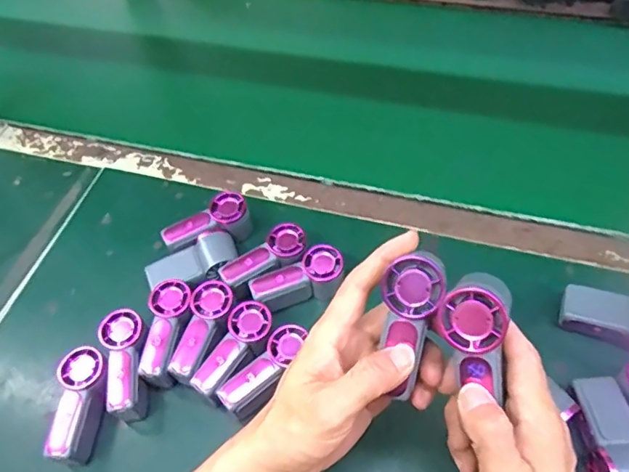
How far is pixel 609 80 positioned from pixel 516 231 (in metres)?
0.43

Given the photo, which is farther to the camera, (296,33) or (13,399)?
(296,33)

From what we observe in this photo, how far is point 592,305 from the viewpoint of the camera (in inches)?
19.32

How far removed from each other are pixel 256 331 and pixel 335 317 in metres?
0.15

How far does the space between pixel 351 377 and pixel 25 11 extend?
1041mm

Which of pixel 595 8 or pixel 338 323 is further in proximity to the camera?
pixel 595 8

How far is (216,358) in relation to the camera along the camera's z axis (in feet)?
1.55

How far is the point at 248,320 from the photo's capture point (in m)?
0.48

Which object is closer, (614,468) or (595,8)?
(614,468)

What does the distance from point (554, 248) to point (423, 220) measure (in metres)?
0.14

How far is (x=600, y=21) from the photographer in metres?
0.80

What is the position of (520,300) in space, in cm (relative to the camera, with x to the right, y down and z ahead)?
(20.3, 6.3, 51.9)

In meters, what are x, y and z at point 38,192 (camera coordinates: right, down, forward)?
(-0.345, -0.055, 0.661)

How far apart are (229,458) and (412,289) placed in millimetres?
158

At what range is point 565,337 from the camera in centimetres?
49.3

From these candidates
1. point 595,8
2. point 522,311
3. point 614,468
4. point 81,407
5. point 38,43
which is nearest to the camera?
point 614,468

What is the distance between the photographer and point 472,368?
1.048ft

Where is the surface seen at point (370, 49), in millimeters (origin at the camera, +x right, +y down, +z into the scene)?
(95, -318, 902)

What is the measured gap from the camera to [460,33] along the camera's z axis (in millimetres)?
859

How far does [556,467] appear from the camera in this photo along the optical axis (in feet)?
0.94

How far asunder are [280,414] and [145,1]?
85.9 cm

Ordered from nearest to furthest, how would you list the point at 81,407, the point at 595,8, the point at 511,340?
1. the point at 511,340
2. the point at 81,407
3. the point at 595,8

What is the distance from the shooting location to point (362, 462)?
46.5cm
